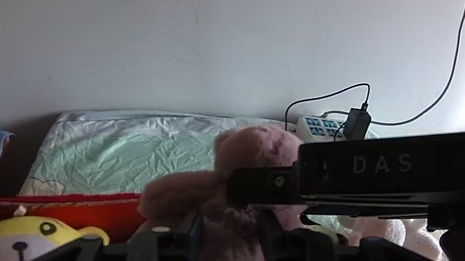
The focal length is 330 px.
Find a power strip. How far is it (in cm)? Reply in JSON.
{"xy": [312, 129], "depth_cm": 69.3}
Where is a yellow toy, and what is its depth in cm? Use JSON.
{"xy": [13, 242], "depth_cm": 19.5}
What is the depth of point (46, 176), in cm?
45.6
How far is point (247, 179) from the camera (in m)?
0.157
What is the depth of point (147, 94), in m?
0.660
